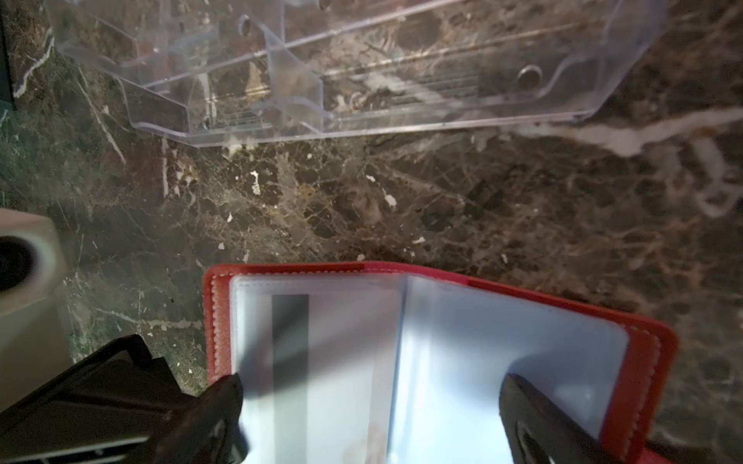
- wrist frame vert delta from the gripper axis to the red card holder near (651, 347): up 0.025 m
- the red card holder sideways distance from gripper: right 0.086 m
- depth reading for the red card holder: 0.079 m
